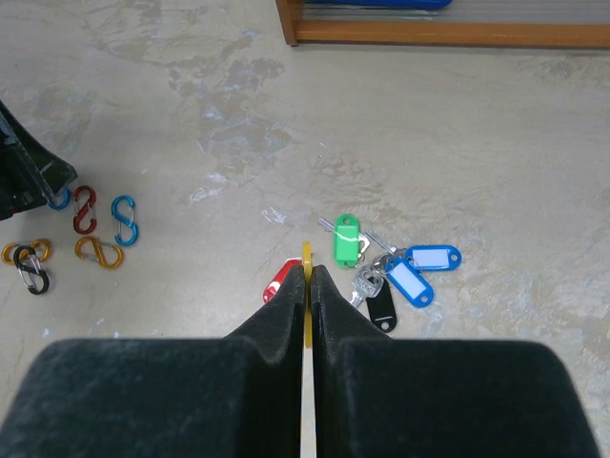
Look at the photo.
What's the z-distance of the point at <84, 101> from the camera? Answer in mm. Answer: Approx. 408 mm.
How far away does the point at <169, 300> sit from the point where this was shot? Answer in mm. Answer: Approx. 343 mm.
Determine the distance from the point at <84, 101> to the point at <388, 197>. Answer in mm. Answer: Approx. 347 mm.
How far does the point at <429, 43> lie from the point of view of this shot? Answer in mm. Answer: Approx. 377 mm.
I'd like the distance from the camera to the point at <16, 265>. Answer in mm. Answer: Approx. 360 mm.
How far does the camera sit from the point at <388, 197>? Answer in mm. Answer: Approx. 343 mm.
